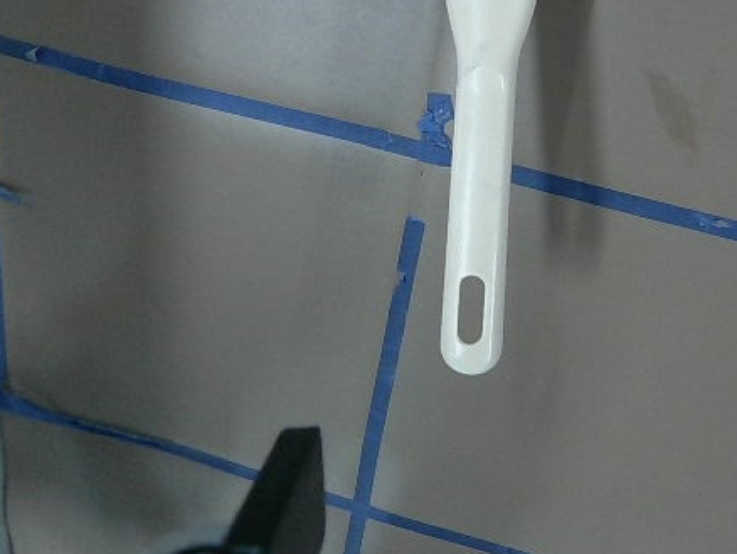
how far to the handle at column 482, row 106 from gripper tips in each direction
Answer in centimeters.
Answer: left: 1.0 cm, up: 6.6 cm, forward: 10.4 cm
